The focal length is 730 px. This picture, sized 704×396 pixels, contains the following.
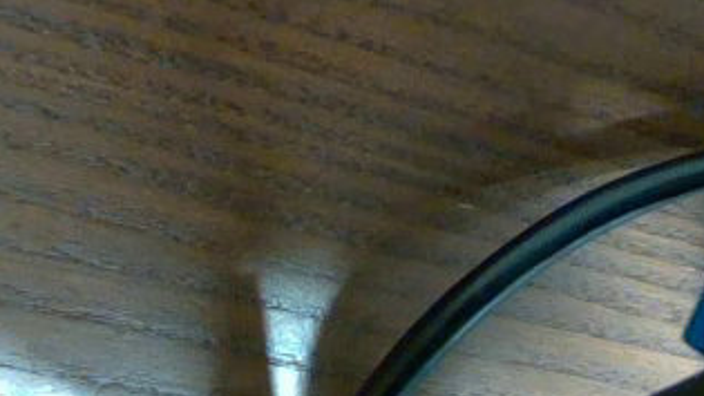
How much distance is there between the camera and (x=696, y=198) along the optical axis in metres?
0.087

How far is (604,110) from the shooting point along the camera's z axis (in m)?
0.080

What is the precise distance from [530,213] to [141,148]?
44mm

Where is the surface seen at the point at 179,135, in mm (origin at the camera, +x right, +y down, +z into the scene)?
(-18, -6, 73)

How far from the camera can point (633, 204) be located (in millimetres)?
83

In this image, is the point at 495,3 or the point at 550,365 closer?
the point at 495,3

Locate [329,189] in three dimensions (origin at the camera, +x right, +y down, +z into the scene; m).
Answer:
(-0.003, -0.001, 0.079)

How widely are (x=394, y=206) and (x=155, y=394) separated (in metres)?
0.037

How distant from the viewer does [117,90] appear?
71 millimetres

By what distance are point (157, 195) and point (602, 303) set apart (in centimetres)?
5.5

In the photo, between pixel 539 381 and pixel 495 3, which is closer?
pixel 495 3

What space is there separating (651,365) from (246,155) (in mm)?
61

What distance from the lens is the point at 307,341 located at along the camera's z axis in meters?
0.086

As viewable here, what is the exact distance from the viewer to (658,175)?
8.2cm

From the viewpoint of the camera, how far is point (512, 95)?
78 millimetres

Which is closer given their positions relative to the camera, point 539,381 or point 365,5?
point 365,5

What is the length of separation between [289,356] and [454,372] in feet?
0.070

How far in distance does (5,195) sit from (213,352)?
0.096ft

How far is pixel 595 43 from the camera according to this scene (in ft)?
0.253

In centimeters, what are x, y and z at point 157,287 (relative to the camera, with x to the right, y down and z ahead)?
(-2.2, 1.0, 8.0)

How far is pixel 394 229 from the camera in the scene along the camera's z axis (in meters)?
0.082
